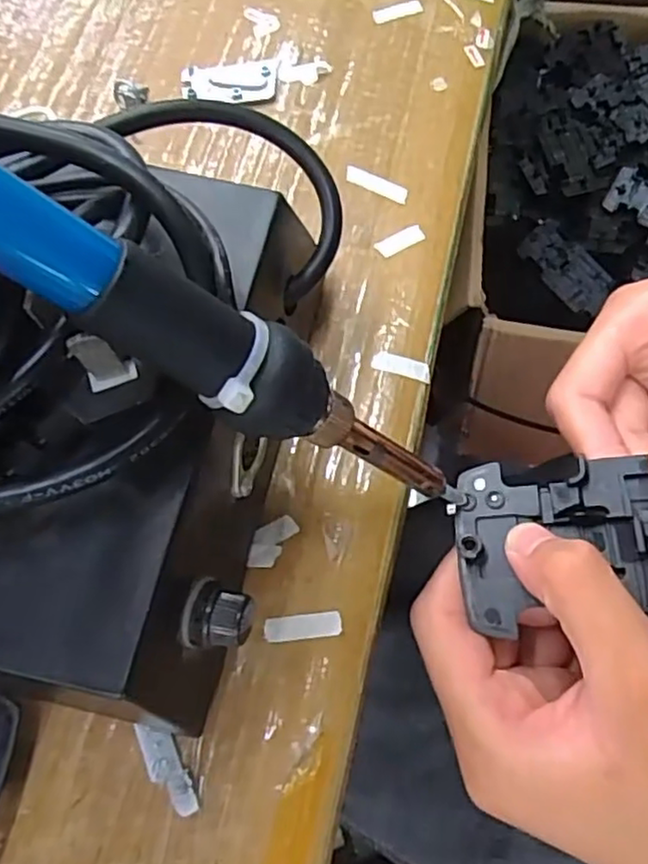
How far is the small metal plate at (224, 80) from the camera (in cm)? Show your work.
Endpoints: (181, 87), (278, 81)
True span ≈ 3.6 cm
Apparent span = √((278 − 181)² + (87 − 81)²) = 97 px
Focal length ≈ 670 px
Distance = focal length × true span / apparent span = 670 × 3.6 / 97 = 24.9 cm
